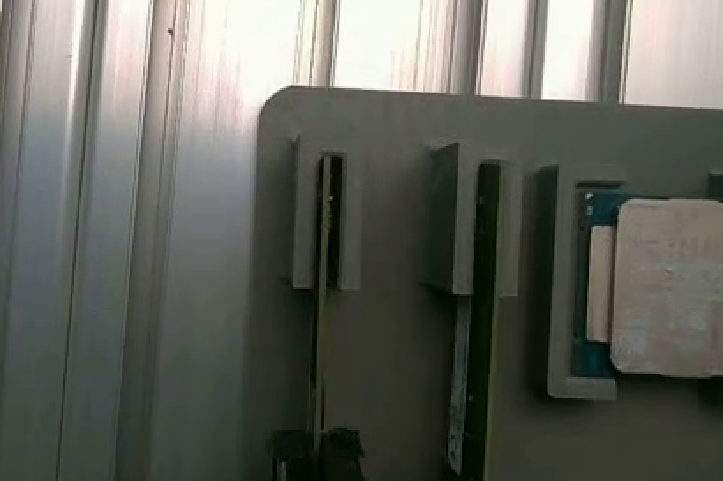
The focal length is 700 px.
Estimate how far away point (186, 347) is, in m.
0.183
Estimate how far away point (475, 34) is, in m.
0.190
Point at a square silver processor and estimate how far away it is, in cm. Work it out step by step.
Pixel: (690, 300)
Edges: (678, 375), (689, 199)
Size in the image = sqrt((689 - 678)^2 + (375 - 199)^2) = 176 px
Real size: about 4.3 cm
Depth = focal length * real size / size in the image = 700 * 4.3 / 176 = 17.1 cm
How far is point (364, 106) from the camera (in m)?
0.181
